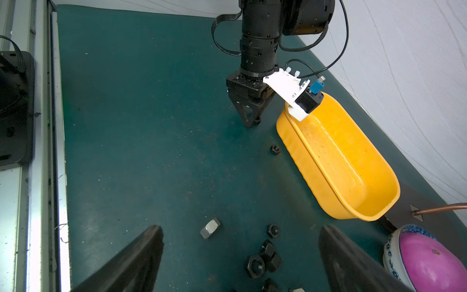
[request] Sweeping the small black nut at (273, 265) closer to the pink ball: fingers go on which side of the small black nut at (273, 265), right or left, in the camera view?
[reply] Left
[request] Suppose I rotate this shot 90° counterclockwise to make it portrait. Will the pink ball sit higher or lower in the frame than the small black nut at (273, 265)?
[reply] Higher
